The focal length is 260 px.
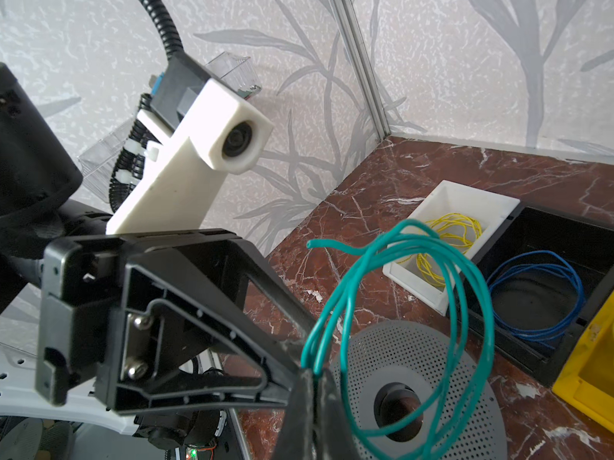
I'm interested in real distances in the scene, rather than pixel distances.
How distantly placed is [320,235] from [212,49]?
446mm

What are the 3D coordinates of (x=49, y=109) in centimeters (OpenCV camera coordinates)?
(-45.0, -19.9, 46.1)

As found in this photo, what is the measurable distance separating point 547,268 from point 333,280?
1.109 ft

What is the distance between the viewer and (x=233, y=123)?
0.366ft

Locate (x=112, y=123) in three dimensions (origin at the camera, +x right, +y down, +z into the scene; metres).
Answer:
(-0.377, -0.193, 0.510)

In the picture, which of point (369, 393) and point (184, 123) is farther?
point (369, 393)

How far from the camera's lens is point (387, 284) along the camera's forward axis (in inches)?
18.61

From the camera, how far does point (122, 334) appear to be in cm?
10.6

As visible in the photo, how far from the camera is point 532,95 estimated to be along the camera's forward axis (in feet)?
1.535

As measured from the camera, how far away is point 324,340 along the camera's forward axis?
0.090 meters

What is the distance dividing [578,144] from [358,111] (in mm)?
497

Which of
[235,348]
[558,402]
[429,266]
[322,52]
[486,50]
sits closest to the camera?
[235,348]

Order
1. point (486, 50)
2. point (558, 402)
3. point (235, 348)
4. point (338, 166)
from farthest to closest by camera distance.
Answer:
point (338, 166) > point (486, 50) > point (558, 402) > point (235, 348)

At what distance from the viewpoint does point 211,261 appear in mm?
149

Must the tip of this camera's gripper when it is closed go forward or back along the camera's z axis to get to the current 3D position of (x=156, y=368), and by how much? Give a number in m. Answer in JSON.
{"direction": "forward", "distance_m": 0.020}

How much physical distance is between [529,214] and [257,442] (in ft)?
1.691

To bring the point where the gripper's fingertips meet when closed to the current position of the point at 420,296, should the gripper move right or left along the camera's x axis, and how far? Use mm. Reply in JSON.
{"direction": "right", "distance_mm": 175}

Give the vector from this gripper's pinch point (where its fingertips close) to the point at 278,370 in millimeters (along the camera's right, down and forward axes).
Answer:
(-11, -1, 5)

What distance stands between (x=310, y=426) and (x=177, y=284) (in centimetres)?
6.9

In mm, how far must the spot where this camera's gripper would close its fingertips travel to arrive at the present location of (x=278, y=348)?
15

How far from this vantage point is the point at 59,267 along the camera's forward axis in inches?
3.84

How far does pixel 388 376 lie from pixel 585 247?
0.292 m

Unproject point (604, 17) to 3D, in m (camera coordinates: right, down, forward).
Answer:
(0.403, -0.271, 0.349)

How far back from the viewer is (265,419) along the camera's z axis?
427 mm

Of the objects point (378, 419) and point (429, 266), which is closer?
point (378, 419)

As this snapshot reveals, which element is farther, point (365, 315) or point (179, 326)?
point (365, 315)

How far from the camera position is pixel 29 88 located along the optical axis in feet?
1.448
